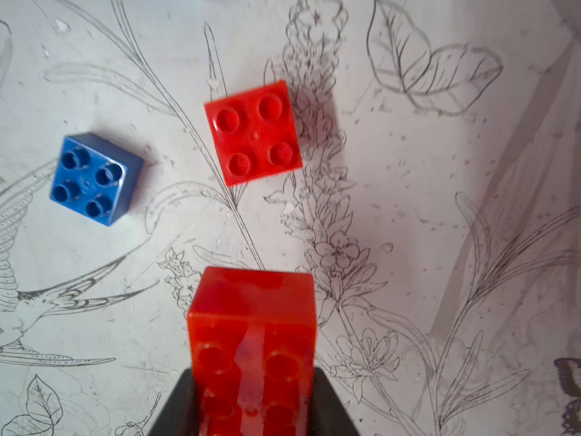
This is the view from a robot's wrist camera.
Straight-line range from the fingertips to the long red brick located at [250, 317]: 3.3 centimetres.
